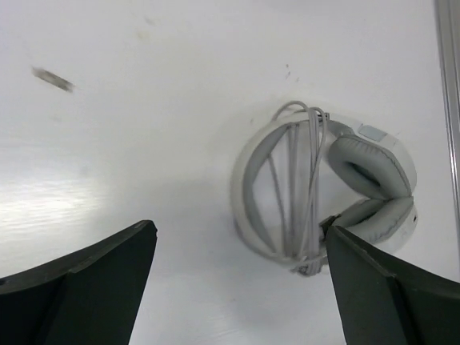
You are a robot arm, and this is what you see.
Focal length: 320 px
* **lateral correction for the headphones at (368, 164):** right
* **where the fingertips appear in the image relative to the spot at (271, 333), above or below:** above
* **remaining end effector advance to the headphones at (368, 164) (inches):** 6.6
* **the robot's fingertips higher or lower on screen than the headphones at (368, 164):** lower
